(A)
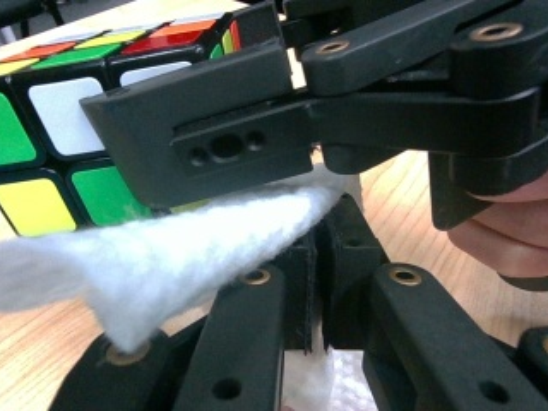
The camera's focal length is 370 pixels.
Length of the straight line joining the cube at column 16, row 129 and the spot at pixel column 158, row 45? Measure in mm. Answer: roughly 28 mm
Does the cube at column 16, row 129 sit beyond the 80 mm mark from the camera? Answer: no
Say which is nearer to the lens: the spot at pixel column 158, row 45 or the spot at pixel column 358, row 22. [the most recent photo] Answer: The spot at pixel column 158, row 45 is closer to the camera.
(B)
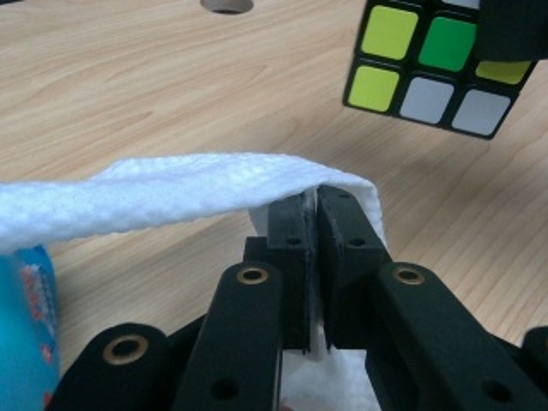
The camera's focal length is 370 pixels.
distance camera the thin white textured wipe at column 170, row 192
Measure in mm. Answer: The depth is 103 mm.
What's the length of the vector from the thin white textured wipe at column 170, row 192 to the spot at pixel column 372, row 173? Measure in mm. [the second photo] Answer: Just about 148 mm.
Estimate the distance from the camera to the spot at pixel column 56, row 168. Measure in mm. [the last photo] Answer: About 201 mm from the camera.
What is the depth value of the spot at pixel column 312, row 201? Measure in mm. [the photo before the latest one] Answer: Depth: 99 mm.
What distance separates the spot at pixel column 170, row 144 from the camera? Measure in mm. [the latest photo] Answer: About 221 mm from the camera.
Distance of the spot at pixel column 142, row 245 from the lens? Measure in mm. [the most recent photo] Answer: It's about 176 mm away.
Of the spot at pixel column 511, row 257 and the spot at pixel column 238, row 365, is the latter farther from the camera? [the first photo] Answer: no
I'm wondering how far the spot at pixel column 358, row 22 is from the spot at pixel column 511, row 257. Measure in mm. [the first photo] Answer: Close to 72 mm.
